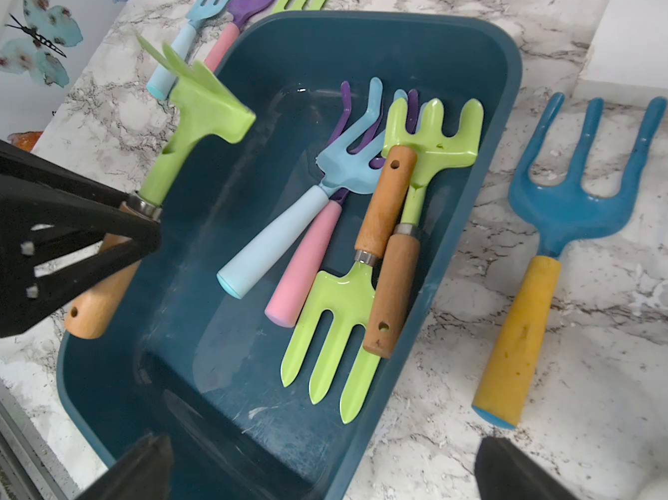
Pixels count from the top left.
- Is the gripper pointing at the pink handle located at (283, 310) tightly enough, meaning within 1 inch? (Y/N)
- N
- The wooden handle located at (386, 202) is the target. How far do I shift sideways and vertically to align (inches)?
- right by 1.9 inches, up by 0.9 inches
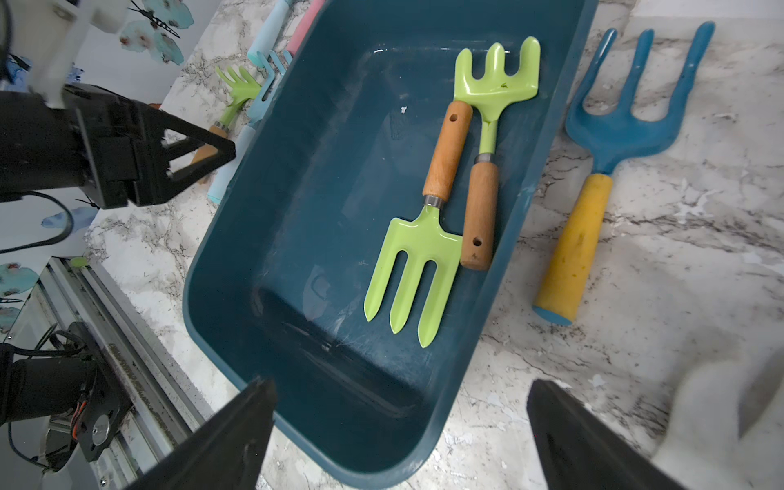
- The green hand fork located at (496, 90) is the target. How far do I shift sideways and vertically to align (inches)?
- right by 3.2 inches, up by 3.6 inches
